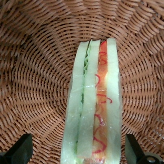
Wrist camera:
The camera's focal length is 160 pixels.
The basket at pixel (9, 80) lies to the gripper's left.
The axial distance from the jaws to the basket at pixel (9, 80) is 7.9 cm.
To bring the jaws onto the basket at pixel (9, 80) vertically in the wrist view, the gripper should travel 4.8 cm up.
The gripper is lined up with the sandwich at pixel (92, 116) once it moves 1.3 cm to the right and 2.6 cm up.
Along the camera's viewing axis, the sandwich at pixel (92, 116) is 14.7 cm out.
